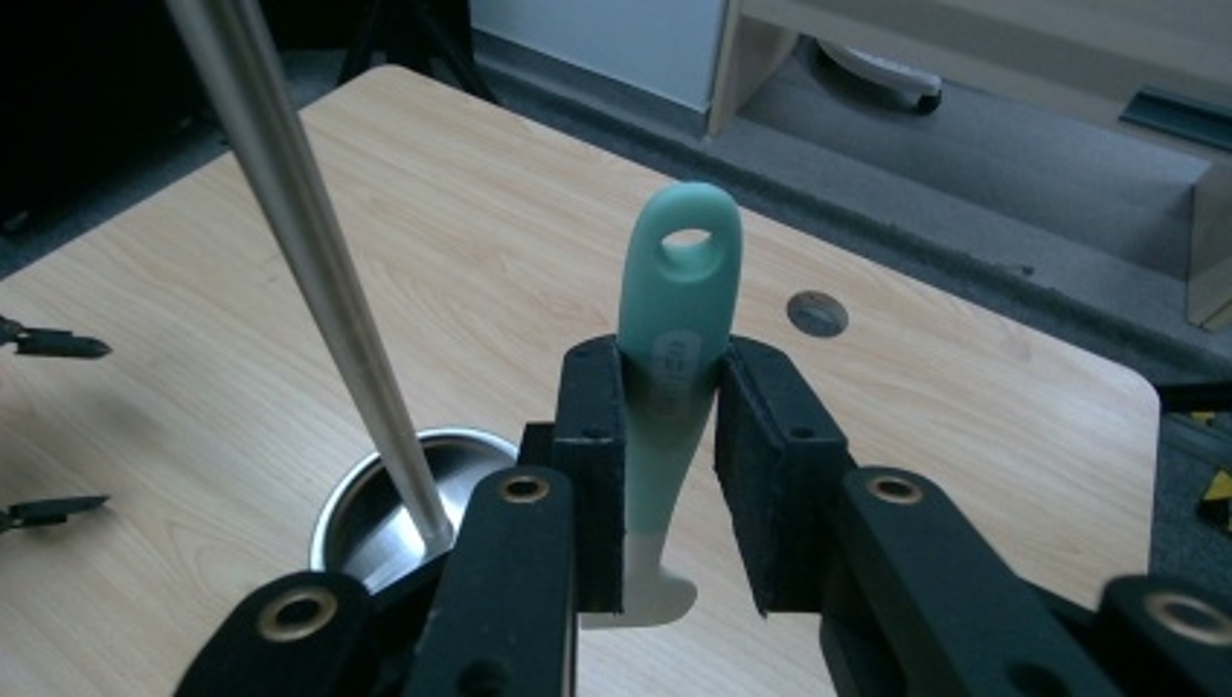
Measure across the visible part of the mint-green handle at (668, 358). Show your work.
Physical size ~ 1.5 cm
Opposite edges: (624, 352), (716, 365)
Size in pixels = sqrt((716 - 624)**2 + (365 - 352)**2) = 93 px
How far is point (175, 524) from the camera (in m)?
0.38
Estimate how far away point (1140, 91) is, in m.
1.15
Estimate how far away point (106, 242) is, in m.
0.52
